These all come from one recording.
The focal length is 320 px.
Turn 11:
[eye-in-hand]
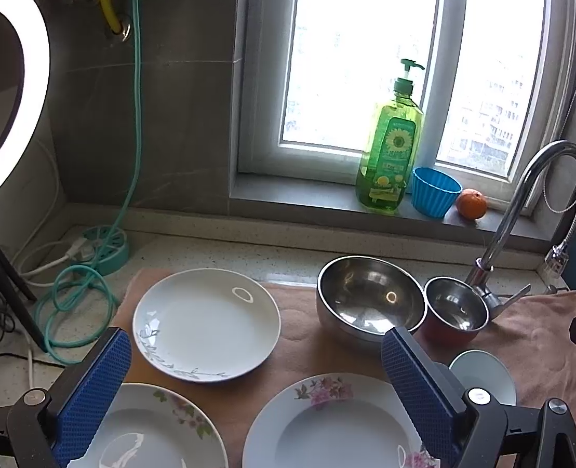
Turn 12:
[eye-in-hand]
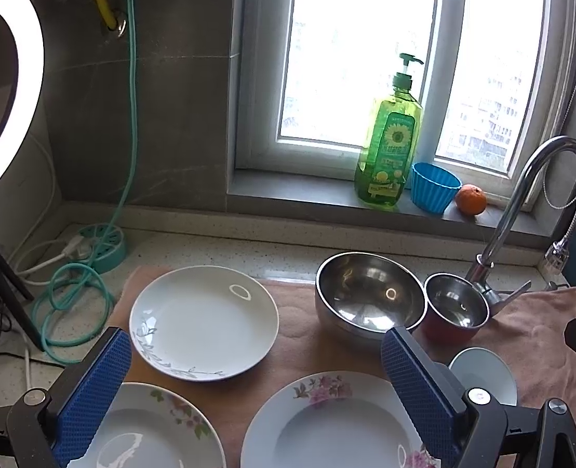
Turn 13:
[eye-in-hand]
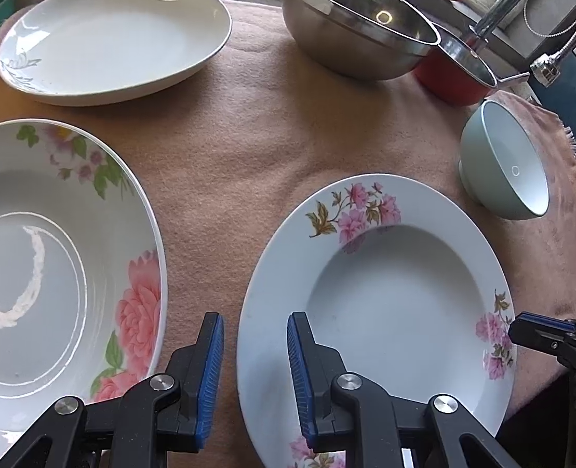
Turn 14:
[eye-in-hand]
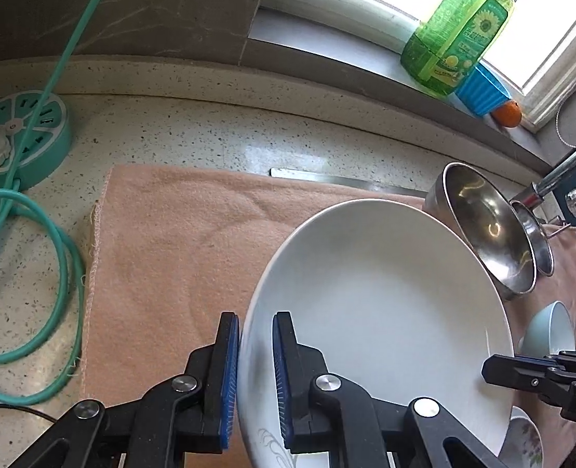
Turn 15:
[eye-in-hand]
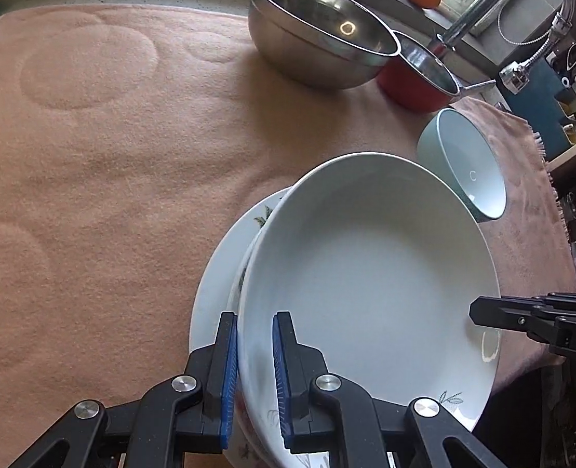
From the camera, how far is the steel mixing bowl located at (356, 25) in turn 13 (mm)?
184
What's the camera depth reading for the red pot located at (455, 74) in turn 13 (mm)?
260
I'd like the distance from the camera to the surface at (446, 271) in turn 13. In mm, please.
194
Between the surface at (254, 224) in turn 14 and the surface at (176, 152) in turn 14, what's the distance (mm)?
120
